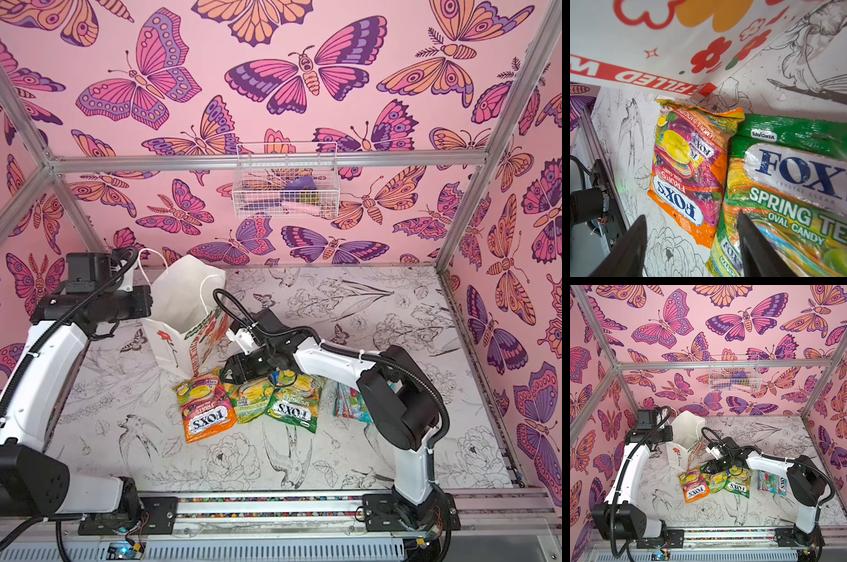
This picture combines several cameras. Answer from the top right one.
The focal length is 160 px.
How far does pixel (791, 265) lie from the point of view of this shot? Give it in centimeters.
12.1 centimeters
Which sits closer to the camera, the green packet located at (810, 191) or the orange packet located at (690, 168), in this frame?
The green packet
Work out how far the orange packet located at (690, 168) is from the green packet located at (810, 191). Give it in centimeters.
10.4 centimeters
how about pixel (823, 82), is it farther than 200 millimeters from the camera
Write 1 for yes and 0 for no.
0
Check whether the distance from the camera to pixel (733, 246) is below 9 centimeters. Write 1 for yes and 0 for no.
0
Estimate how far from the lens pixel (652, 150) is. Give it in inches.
10.6 inches
